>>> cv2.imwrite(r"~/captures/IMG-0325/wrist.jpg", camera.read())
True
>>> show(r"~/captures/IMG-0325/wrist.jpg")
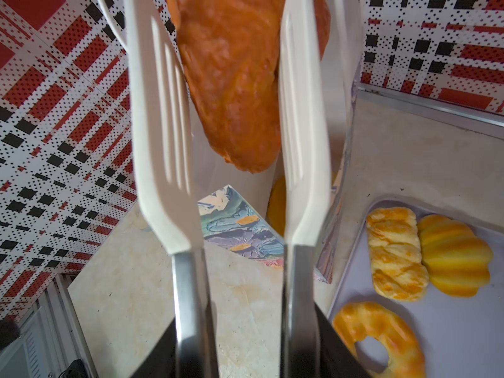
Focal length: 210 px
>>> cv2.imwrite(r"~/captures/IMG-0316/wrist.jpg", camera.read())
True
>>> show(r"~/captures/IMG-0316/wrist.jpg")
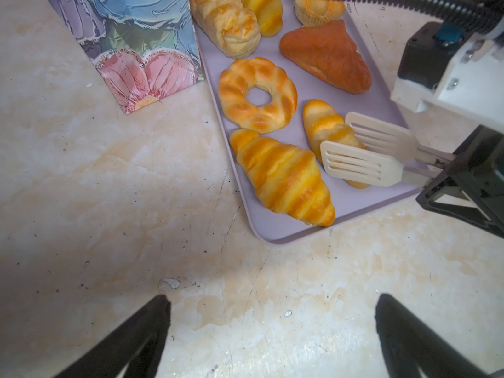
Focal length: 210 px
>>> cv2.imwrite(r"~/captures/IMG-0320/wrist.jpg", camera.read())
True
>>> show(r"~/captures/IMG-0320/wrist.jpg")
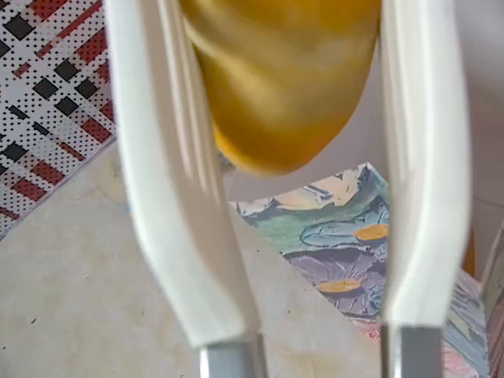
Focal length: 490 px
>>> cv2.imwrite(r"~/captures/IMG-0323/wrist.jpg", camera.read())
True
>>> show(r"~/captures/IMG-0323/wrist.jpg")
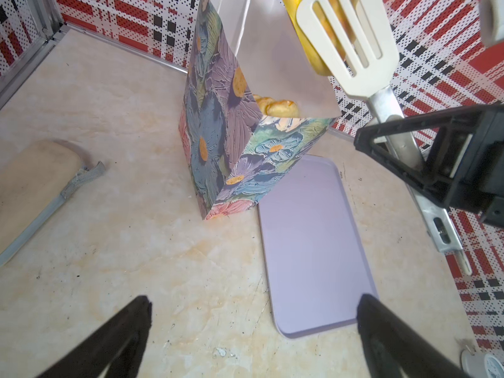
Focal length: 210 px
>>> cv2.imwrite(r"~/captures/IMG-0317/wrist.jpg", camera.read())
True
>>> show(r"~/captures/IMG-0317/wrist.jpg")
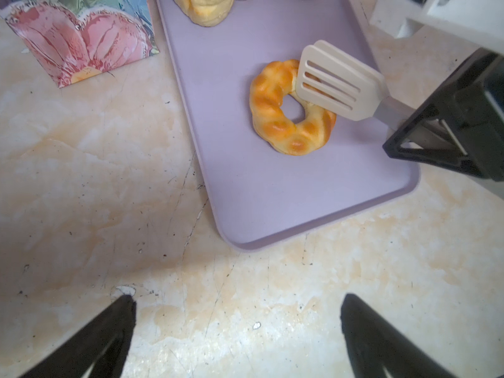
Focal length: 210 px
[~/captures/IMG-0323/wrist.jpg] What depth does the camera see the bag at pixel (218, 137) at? 27.6 cm.
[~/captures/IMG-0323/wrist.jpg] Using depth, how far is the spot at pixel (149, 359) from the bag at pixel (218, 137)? 29.8 cm.
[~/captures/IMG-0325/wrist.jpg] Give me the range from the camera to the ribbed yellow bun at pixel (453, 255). 25.3 cm.
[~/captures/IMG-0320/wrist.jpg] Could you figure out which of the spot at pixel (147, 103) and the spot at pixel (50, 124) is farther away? The spot at pixel (50, 124).
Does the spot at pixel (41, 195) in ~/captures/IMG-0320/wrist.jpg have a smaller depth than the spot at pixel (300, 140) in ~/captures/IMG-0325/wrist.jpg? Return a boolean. False
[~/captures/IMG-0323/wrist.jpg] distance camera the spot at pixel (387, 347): 7.3 cm.
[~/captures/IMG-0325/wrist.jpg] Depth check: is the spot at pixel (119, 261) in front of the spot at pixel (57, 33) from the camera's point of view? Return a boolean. False
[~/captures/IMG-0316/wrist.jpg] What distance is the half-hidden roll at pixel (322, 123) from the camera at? 26.1 cm.
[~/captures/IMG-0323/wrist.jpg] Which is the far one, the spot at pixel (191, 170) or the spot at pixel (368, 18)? The spot at pixel (191, 170).
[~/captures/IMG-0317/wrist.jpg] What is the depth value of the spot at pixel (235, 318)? 20.6 cm.
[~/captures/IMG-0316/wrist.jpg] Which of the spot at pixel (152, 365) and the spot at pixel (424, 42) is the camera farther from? The spot at pixel (424, 42).
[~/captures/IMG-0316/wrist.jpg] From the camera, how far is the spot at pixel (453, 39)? 12.2 cm.
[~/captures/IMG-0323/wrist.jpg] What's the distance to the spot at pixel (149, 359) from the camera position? 29.6 cm.
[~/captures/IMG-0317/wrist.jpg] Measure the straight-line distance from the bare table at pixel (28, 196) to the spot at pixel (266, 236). 22.4 cm.
